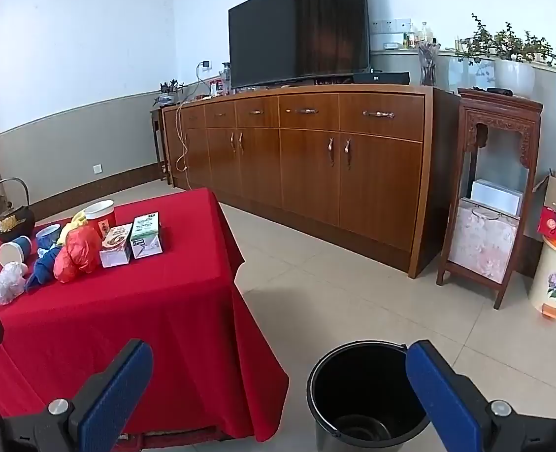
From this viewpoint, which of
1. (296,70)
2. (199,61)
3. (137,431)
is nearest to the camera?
(137,431)

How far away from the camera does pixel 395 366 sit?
54.3cm

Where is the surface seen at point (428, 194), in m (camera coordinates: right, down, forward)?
(0.565, -0.127, 1.039)

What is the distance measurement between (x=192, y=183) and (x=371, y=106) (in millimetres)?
1703

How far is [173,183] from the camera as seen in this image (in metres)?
2.72

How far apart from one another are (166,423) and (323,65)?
1.70 m

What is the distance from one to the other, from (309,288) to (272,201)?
0.70 meters

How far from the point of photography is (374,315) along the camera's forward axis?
0.98m

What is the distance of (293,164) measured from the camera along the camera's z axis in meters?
1.52

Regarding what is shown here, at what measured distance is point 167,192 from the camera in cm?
257.5

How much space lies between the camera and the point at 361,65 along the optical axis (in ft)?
4.37

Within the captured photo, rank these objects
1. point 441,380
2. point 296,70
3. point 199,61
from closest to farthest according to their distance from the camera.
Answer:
point 441,380 < point 296,70 < point 199,61

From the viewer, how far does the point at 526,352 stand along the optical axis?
697 millimetres

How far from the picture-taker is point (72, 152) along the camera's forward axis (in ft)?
7.90

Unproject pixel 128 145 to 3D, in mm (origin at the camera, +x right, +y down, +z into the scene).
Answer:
(-1543, -862, 2786)

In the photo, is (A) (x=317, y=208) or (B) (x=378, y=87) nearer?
(B) (x=378, y=87)

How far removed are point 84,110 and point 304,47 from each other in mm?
2192

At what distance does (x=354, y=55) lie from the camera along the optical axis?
4.380 feet

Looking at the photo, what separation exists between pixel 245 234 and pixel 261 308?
0.67 meters

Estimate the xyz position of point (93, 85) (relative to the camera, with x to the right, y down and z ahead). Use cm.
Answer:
(-181.4, -144.5, 236.2)

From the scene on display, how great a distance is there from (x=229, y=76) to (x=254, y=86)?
1.195 ft

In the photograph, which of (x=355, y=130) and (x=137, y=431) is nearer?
(x=137, y=431)

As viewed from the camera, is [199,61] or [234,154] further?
[199,61]
